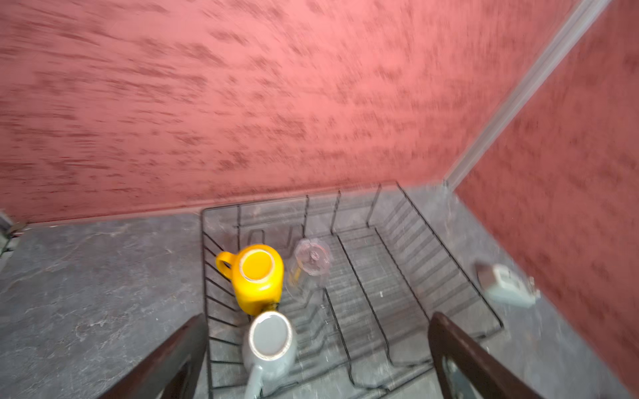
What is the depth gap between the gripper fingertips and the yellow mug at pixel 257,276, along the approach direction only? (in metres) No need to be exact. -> Estimated 0.18 m.
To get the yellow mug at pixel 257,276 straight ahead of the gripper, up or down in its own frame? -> It's down in the gripper's frame.
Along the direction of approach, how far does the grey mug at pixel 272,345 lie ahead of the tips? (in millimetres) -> Around 109 mm to go.
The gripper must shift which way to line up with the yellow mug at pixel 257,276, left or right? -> left
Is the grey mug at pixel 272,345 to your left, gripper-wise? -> yes
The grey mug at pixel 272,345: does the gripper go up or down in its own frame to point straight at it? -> Move down.
